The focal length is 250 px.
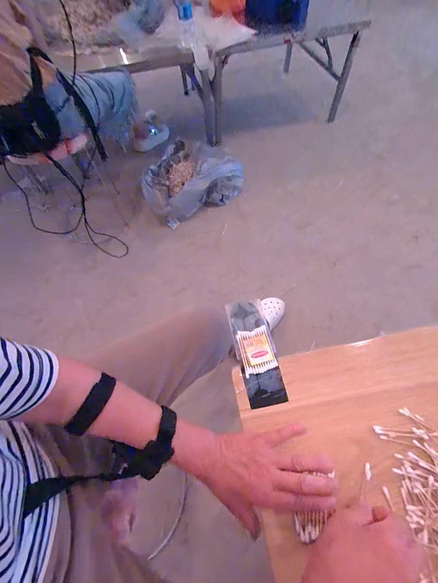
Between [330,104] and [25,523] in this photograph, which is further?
[330,104]

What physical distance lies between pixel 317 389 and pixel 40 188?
1.436m

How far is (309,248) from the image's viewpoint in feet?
3.839

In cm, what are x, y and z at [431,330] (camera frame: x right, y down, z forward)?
(35.7, 6.5, 42.7)

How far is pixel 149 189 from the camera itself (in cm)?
119.0

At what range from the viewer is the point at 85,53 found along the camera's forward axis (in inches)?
46.46

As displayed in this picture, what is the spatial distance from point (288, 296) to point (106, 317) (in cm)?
74.1

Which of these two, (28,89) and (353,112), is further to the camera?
(353,112)

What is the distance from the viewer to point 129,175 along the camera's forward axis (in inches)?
49.21

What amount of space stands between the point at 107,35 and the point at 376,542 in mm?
1551

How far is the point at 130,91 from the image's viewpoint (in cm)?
109.9

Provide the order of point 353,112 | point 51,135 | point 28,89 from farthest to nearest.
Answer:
point 353,112 → point 51,135 → point 28,89

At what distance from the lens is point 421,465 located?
13.37 inches

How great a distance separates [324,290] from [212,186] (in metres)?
0.694

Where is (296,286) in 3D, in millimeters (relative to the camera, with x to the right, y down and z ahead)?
(318, -21, 1043)

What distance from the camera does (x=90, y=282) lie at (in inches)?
43.82

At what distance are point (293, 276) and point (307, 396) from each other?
745 millimetres

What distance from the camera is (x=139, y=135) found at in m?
1.383

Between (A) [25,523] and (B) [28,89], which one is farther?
(B) [28,89]

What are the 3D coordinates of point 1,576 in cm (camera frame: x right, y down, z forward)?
(-18.1, 23.8, 21.2)

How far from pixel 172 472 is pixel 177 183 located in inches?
45.84

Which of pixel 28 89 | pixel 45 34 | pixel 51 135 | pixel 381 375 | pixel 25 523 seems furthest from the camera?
pixel 45 34

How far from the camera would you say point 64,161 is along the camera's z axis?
3.362ft
